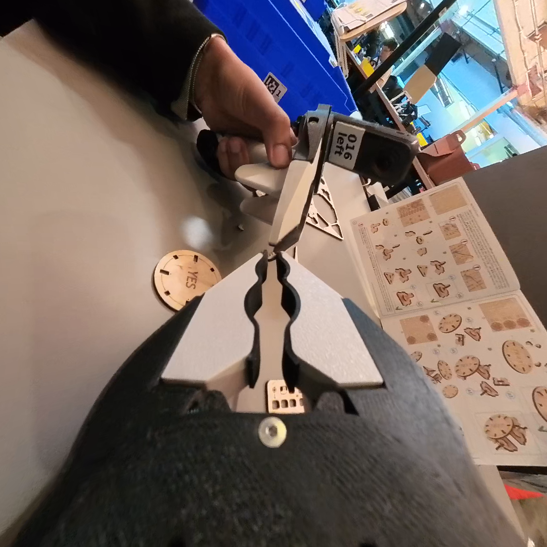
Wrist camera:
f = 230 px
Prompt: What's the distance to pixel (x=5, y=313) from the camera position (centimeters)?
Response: 11 cm

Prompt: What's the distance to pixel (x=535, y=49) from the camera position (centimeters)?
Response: 438 cm

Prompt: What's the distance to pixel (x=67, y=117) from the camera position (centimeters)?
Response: 17 cm

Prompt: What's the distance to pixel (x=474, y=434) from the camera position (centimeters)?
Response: 27 cm

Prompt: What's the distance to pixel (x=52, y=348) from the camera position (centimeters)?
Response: 11 cm

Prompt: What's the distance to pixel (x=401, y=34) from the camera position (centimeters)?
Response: 416 cm

